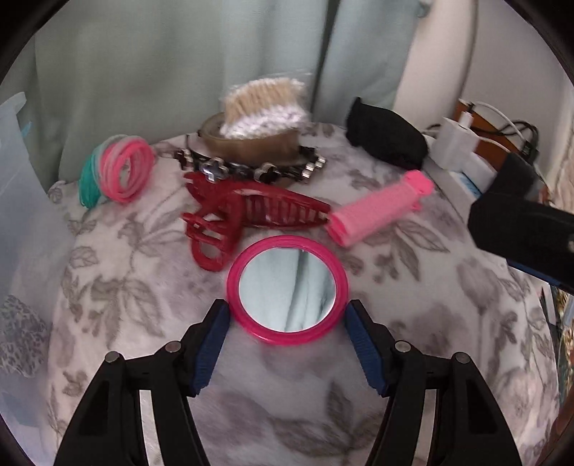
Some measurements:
| camera range to the point at column 267, row 385 | 9.3 cm. |
| the point at column 418, row 188 depth value | 16.6 cm. |
| camera range gap the point at column 308, row 415 over the point at column 414, row 395 | 3.7 cm. |
| the point at column 195, row 319 distance from lens | 11.4 cm. |
| distance from the point at column 414, row 395 to the point at column 359, row 212 | 11.9 cm. |
| camera range to the point at column 444, row 151 | 17.1 cm. |
